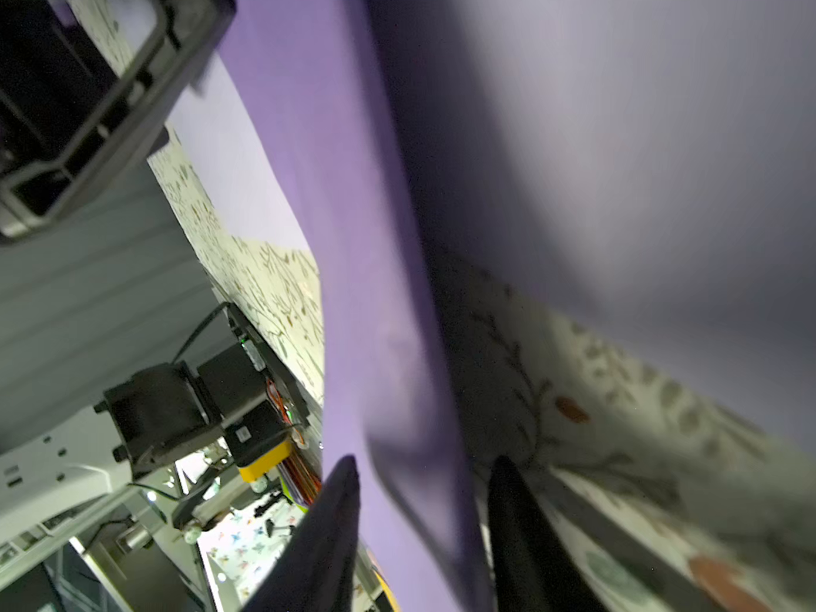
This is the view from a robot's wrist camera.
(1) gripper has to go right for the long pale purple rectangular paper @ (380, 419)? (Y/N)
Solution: N
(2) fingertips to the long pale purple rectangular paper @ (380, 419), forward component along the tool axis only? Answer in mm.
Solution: Close to 9mm.
